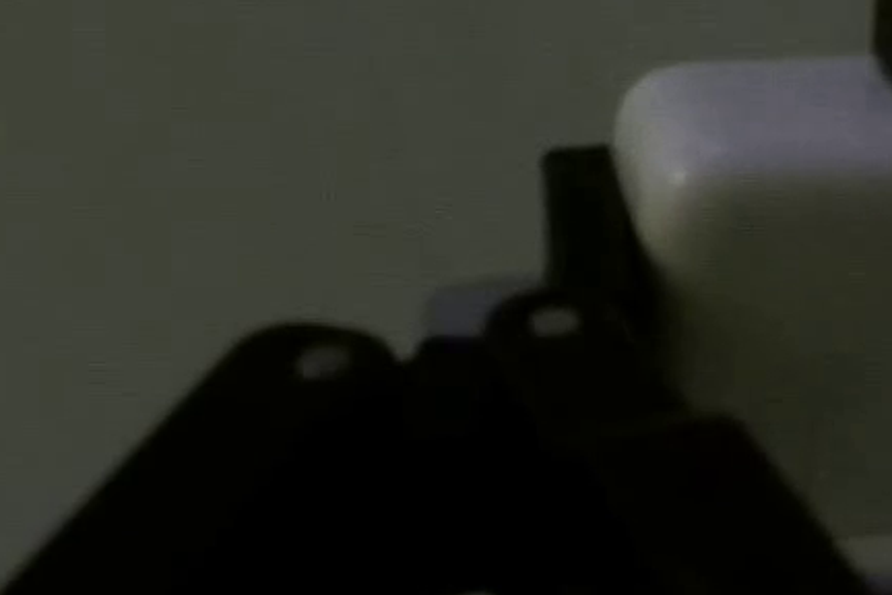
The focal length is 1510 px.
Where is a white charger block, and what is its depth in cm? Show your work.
Location: (866, 220)
Opposite edges: (851, 58), (868, 534)
Size in the image = sqrt((868 - 851)**2 + (534 - 58)**2) = 476 px
Real size ~ 5.0 cm
Distance = focal length * real size / size in the image = 1510 * 5.0 / 476 = 15.9 cm
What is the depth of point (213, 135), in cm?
23.1
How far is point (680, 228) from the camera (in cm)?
14.6
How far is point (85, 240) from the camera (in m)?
0.23
